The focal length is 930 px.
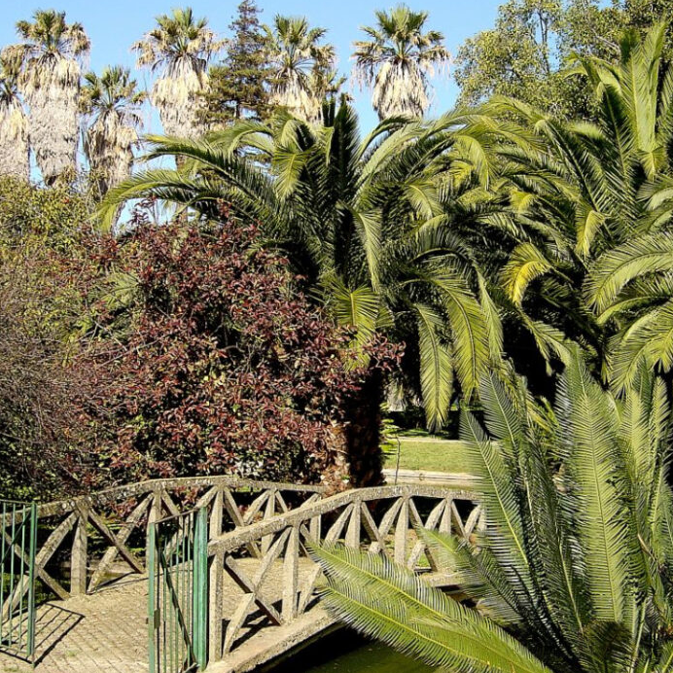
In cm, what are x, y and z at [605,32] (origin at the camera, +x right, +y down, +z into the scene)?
(912, -1030, 3143)

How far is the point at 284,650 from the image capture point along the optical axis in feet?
28.6

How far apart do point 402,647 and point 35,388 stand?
525cm

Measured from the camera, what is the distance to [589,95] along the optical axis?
91.6 ft

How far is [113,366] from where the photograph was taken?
1242 cm

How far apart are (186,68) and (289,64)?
3989 millimetres

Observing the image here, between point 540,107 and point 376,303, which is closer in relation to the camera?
point 376,303

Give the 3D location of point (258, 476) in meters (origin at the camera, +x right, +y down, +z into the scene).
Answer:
(-1.10, 1.96, 13.09)

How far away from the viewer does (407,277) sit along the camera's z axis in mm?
14915

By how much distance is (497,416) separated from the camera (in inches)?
281

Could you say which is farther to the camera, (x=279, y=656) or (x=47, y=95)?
(x=47, y=95)

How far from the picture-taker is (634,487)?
20.9ft

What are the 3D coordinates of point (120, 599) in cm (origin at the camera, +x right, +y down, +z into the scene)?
(-233, 283, 1004)

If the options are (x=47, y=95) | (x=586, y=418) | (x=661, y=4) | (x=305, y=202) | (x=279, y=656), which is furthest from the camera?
(x=47, y=95)

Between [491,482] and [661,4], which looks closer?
[491,482]

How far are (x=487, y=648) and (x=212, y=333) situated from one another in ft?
25.0

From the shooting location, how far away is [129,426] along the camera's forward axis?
40.1ft

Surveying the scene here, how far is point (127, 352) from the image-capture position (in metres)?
12.5

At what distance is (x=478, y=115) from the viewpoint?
14.6 metres

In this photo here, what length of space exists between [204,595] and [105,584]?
11.5ft

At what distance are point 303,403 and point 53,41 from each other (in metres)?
26.4

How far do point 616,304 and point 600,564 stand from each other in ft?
26.8

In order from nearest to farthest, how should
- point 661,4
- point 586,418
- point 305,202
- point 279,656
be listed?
point 586,418, point 279,656, point 305,202, point 661,4
